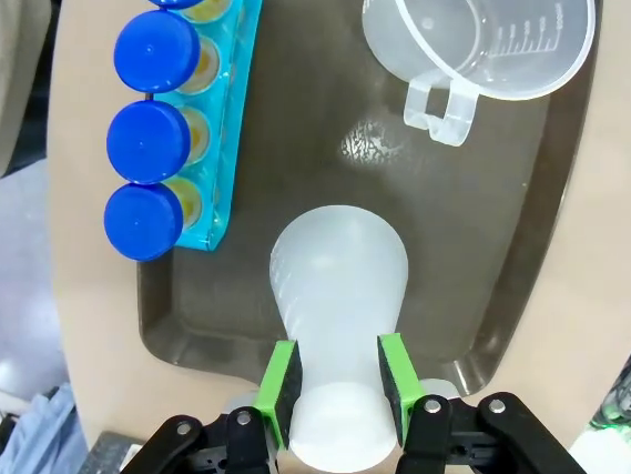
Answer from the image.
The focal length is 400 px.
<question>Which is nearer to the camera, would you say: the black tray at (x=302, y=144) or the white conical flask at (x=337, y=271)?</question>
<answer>the white conical flask</answer>
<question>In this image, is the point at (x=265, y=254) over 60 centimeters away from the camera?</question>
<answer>no</answer>
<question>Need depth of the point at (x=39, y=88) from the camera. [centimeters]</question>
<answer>32.0 centimeters</answer>
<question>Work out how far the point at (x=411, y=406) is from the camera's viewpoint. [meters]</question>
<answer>0.106 meters</answer>
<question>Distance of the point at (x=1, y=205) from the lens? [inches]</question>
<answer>47.5 inches</answer>
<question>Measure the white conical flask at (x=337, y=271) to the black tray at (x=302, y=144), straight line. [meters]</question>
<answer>0.107 meters</answer>
